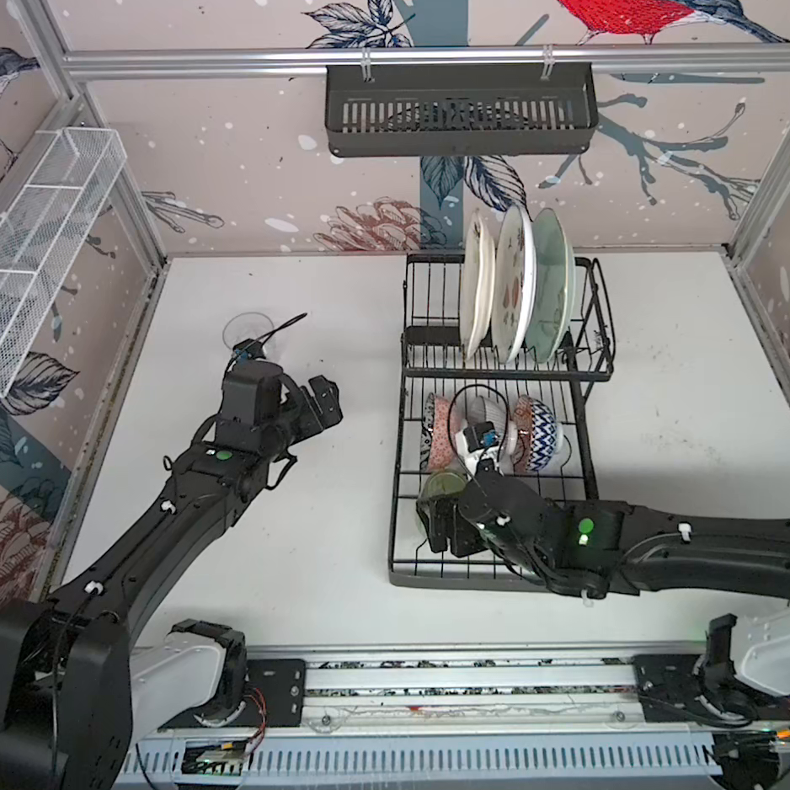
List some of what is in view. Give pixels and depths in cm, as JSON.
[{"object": "horizontal aluminium frame bar", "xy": [77, 62], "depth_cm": 94.1}, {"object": "pale green plate", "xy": [549, 324], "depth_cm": 69.2}, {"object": "aluminium base rail", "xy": [396, 717], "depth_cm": 73.4}, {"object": "white patterned plate", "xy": [517, 316], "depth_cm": 69.2}, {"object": "cream plate", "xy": [477, 299], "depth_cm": 69.6}]
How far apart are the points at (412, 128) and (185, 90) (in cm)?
38.2
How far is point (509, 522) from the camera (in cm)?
57.9
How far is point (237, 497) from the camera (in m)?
0.608
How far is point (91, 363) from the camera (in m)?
1.124
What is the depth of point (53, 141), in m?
0.891
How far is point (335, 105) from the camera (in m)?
0.950
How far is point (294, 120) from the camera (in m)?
1.042
